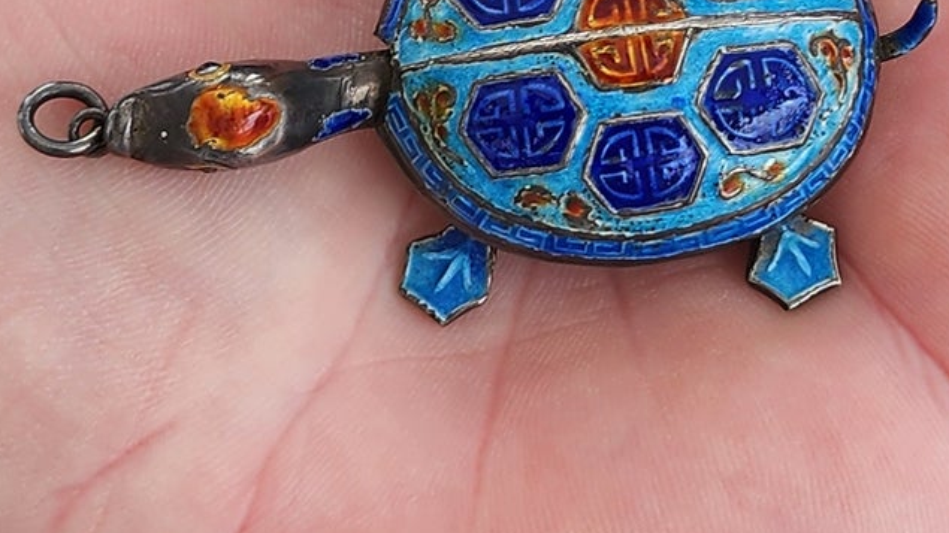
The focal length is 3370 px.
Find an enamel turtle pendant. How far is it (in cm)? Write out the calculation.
Location: (567, 70)
Edge pixels: (21, 126), (927, 33)
Size in pixels = √((927 − 21)² + (126 − 33)²) = 911 px
Physical size ≈ 8.0 cm
Distance = focal length × physical size ÷ size in pixels = 3370 × 8.0 ÷ 911 = 29.6 cm
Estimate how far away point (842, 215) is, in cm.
29.3
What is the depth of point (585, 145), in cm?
29.6
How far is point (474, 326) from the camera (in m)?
0.29
